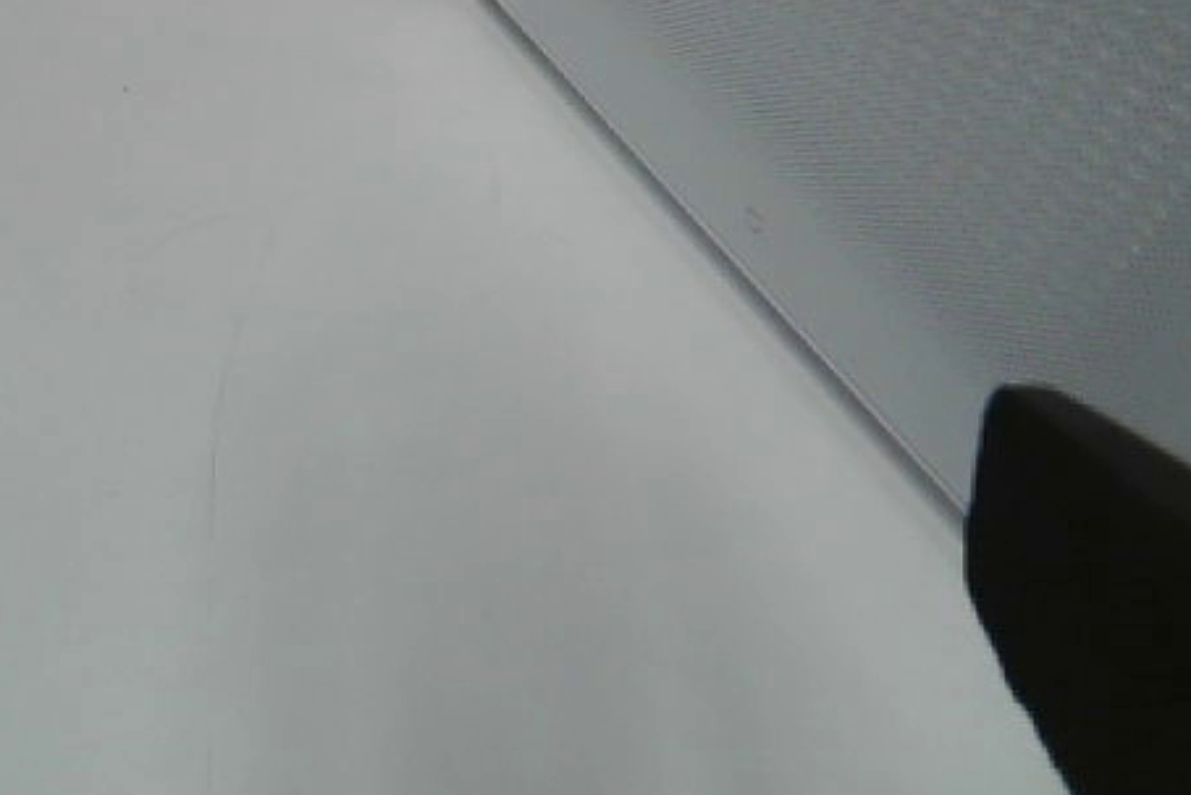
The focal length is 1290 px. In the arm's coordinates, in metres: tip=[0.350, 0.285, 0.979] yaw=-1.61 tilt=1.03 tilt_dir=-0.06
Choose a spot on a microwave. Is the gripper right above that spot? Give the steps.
Microwave: pixel (901, 1)
Where the gripper would land: below the image
Error right in the image ≈ 0.117 m
Error up in the image ≈ 0.205 m
Image right, in the arm's axes = (cos(yaw), sin(yaw)) = (cos(-1.61), sin(-1.61)) = (-0.039, -0.999)
Image up, in the arm's axes = (-sin(yaw), cos(yaw)) = (0.999, -0.039)
Move = error right × image right + error up × image up = 0.117 × (-0.039, -0.999) + 0.205 × (0.999, -0.039) = (0.200, -0.125) m
New position = tip + move = (0.350, 0.285) + (0.200, -0.125) = (0.550, 0.160) m
Length of the move = √(0.200² + (-0.125)²) = 0.236 m
Lined up (within 0.02 m)? 0.236 ≥ 0.02, so no
